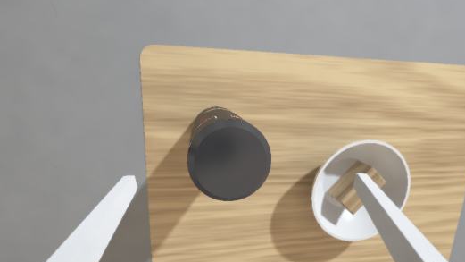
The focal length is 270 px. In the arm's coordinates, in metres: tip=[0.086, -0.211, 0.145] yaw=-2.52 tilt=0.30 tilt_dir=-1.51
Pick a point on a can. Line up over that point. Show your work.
Can: pixel (227, 156)
Going straight down, the gripper lands at: (231, 153)
Error right in the picture ≈ -0.003 m
Error up in the picture ≈ -0.002 m
Picture right, in the arm's axes = (cos(yaw), sin(yaw)) = (cos(-2.52), sin(-2.52)) = (-0.813, -0.582)
Picture up, in the arm's axes = (-sin(yaw), cos(yaw)) = (0.582, -0.813)
Move = error right × picture right + error up × picture up = -0.003 × (-0.813, -0.582) + (-0.002) × (0.582, -0.813) = (0.001, 0.003) m
Goal = tip + move = (0.086, -0.211) + (0.001, 0.003) = (0.087, -0.208) m
Length of the move = √(0.001² + 0.003²) = 0.003 m
Already lined up (within 0.02 m)? 0.003 < 0.02, so yes
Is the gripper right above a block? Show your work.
Block: pixel (346, 188)
Going straight down, the gripper lands at: (231, 153)
Error right in the picture ≈ 0.142 m
Error up in the picture ≈ -0.071 m
Picture right, in the arm's axes = (cos(yaw), sin(yaw)) = (cos(-2.52), sin(-2.52)) = (-0.813, -0.582)
Picture up, in the arm's axes = (-sin(yaw), cos(yaw)) = (0.582, -0.813)
Move = error right × picture right + error up × picture up = 0.142 × (-0.813, -0.582) + (-0.071) × (0.582, -0.813) = (-0.157, -0.025) m
Goal = tip + move = (0.086, -0.211) + (-0.157, -0.025) = (-0.071, -0.236) m
Length of the move = √((-0.157)² + (-0.025)²) = 0.159 m
Lined up (within 0.02 m)? 0.159 ≥ 0.02, so no
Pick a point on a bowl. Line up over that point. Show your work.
Bowl: pixel (338, 167)
Going straight down, the gripper lands at: (231, 153)
Error right in the picture ≈ 0.144 m
Error up in the picture ≈ -0.054 m
Picture right, in the arm's axes = (cos(yaw), sin(yaw)) = (cos(-2.52), sin(-2.52)) = (-0.813, -0.582)
Picture up, in the arm's axes = (-sin(yaw), cos(yaw)) = (0.582, -0.813)
Move = error right × picture right + error up × picture up = 0.144 × (-0.813, -0.582) + (-0.054) × (0.582, -0.813) = (-0.148, -0.040) m
Goal = tip + move = (0.086, -0.211) + (-0.148, -0.040) = (-0.062, -0.251) m
Length of the move = √((-0.148)² + (-0.040)²) = 0.153 m
Already lined up (within 0.02 m)? 0.153 ≥ 0.02, so no
